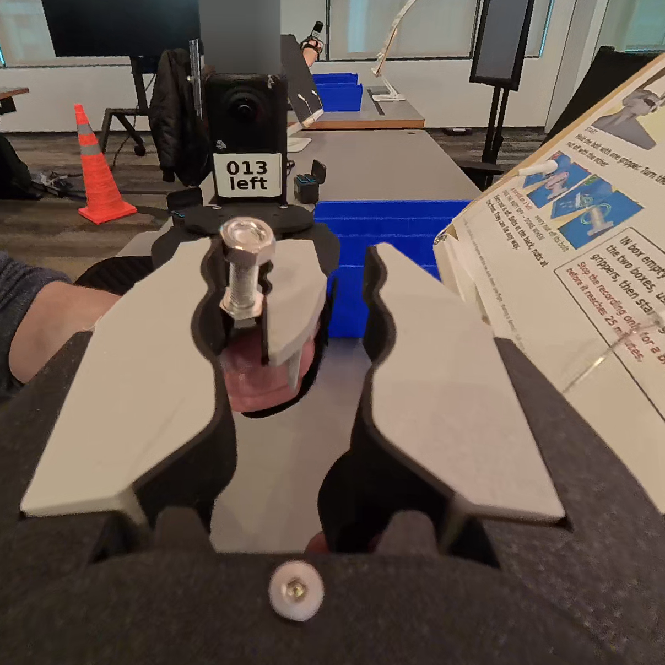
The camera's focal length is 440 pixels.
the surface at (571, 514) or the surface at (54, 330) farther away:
the surface at (54, 330)
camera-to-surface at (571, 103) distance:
1.35 m
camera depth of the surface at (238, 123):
0.22 m
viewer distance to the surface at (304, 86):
1.50 m
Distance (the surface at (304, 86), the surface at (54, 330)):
1.45 m
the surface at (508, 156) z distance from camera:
4.04 m
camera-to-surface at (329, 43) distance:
4.40 m
